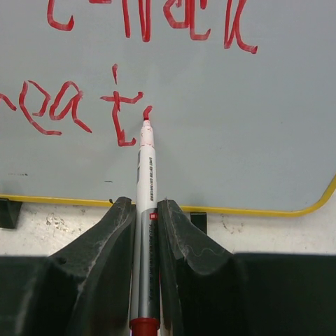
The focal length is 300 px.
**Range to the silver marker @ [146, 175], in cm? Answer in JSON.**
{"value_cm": 15.8}

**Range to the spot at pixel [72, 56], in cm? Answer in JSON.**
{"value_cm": 17.1}

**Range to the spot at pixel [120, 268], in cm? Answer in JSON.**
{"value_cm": 7.8}

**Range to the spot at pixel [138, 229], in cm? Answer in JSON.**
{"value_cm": 12.5}

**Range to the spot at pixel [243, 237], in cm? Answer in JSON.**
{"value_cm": 26.9}

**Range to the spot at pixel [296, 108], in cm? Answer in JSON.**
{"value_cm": 19.3}

